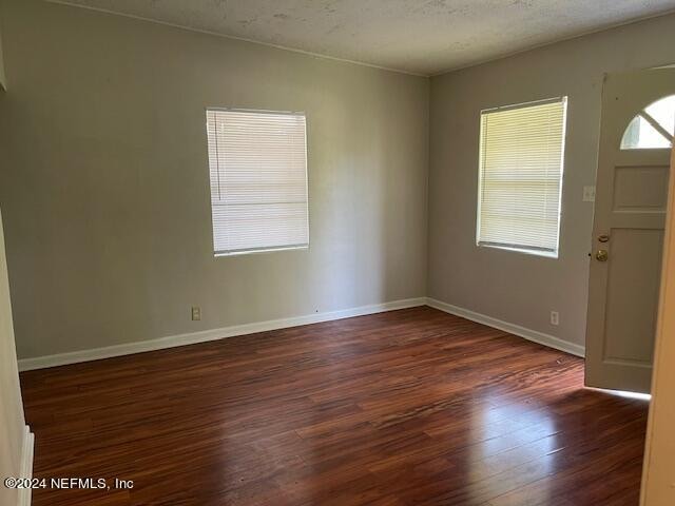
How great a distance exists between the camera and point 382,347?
156 inches

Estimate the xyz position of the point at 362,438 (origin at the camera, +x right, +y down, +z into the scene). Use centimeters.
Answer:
(14, 102, 252)

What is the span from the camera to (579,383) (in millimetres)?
3191

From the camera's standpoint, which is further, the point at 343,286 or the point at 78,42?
the point at 343,286

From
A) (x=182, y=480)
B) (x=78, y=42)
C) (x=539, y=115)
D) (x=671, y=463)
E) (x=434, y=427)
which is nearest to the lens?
(x=671, y=463)

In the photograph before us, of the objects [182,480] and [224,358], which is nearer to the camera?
[182,480]

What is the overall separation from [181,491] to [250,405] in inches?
33.5

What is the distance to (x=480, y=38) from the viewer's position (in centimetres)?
369

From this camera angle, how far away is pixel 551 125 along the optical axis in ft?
12.5

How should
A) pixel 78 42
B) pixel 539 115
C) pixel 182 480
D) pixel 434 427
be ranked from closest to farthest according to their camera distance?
1. pixel 182 480
2. pixel 434 427
3. pixel 78 42
4. pixel 539 115

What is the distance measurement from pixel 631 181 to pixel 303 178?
268cm

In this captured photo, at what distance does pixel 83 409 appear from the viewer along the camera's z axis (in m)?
2.85

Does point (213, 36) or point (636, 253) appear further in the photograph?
point (213, 36)

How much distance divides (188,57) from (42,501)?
3.18 m

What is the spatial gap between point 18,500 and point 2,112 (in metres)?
2.60

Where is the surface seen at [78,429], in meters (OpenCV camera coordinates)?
(-1.48, 1.01, 2.61)

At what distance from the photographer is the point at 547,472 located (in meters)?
2.21

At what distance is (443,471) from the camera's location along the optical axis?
2215 mm

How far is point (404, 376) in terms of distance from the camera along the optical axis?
10.9 ft

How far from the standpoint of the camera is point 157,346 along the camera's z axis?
3879 mm

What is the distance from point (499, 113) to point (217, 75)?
257 centimetres

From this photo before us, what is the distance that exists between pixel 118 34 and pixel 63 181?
3.89 feet

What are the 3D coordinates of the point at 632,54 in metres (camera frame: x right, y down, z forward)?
(2.10, -1.42, 3.24)
